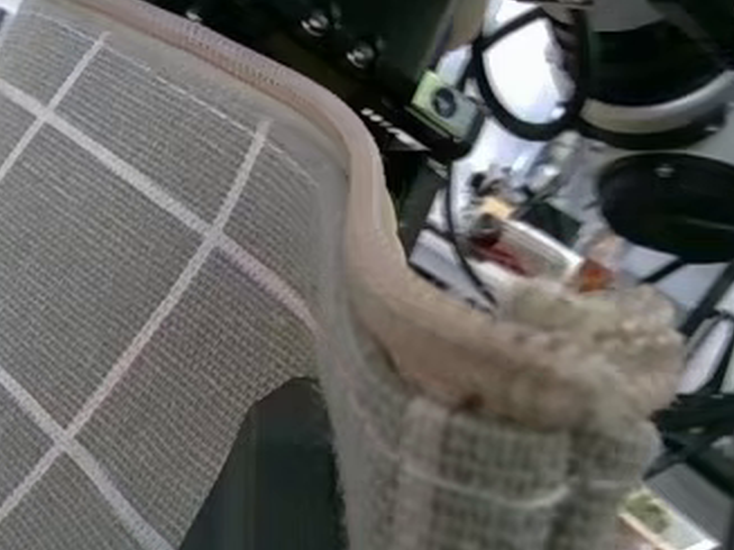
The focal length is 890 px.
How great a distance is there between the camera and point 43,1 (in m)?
0.161

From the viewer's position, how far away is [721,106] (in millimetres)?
294

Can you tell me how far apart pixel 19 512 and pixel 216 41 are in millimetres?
73

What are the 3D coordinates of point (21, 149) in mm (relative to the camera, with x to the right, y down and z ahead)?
(-59, -22, 148)

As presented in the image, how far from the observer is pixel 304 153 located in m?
0.112

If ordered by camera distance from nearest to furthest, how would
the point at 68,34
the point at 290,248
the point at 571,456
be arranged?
1. the point at 571,456
2. the point at 290,248
3. the point at 68,34

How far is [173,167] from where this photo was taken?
0.126m

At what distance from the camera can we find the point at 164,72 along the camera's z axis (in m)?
0.134

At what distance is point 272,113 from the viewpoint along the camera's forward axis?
119mm

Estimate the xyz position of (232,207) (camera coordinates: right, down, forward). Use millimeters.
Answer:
(-18, -9, 117)

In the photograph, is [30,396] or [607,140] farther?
[607,140]

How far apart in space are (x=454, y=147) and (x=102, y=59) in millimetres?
65

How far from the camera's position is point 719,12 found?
0.171m

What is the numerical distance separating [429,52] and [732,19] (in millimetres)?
57

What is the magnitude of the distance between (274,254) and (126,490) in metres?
0.035

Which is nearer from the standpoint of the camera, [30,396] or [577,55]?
[30,396]

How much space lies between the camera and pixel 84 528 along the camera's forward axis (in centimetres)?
10.6

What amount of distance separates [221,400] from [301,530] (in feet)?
0.148

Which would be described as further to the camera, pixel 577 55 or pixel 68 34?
pixel 577 55

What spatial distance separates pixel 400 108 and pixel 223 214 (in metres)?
0.053

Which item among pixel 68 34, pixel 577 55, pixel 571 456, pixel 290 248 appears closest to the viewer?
pixel 571 456

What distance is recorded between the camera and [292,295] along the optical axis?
10.7cm

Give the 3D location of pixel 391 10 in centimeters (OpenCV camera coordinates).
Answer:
(0.4, -4.5, 15.6)
